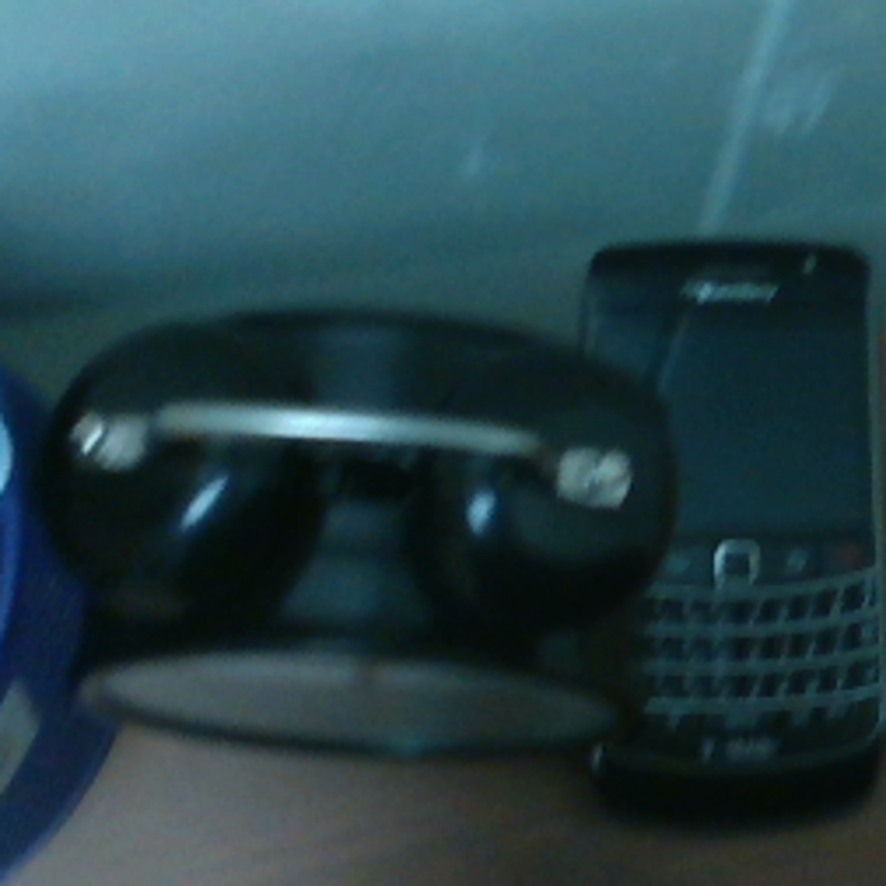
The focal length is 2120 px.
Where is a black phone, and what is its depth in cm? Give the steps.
Pixel: (751, 341)
Opposite edges: (729, 241), (743, 812)
Apparent size = √((743 - 729)² + (812 - 241)²) = 571 px
Real size ≈ 11.2 cm
Depth = focal length · real size / apparent size = 2120 · 11.2 / 571 = 41.6 cm
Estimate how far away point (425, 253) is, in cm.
44.1
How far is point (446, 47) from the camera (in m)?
0.34
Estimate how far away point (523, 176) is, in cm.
40.6
